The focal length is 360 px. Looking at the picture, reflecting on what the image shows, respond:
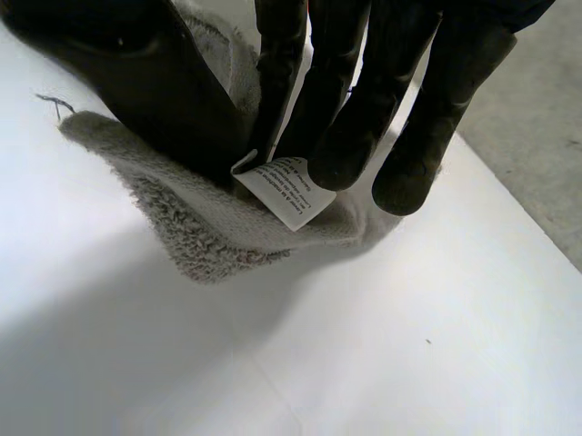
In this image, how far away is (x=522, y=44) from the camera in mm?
505

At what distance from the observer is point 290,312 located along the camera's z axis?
226 millimetres

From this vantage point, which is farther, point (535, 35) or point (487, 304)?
point (535, 35)

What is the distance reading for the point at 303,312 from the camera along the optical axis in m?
0.23

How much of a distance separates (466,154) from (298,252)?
0.43 metres

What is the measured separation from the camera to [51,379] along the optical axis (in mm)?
149

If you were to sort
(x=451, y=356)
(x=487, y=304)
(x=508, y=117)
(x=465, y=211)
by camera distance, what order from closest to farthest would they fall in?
(x=451, y=356), (x=487, y=304), (x=465, y=211), (x=508, y=117)

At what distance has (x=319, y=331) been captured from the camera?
22.9cm

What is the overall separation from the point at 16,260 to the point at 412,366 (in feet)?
0.81

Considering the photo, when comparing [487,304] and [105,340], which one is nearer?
[105,340]

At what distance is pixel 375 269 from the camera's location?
29.0 centimetres

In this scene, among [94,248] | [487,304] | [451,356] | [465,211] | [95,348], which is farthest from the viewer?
[465,211]

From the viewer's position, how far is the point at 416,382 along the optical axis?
24.8cm

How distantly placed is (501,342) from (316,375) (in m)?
0.22

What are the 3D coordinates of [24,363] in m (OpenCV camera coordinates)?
(-0.110, 0.062, 0.147)

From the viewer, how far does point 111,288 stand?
180mm

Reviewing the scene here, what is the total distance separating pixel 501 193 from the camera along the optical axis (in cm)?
55.8

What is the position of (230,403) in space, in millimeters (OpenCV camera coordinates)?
(-29, 95, 178)

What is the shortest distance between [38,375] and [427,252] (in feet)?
1.02

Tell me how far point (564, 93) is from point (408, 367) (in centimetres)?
47.8

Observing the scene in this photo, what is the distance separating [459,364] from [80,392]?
264 mm

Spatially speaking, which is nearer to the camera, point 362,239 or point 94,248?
point 94,248

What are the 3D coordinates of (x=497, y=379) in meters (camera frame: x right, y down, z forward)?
(0.177, 0.139, 0.299)
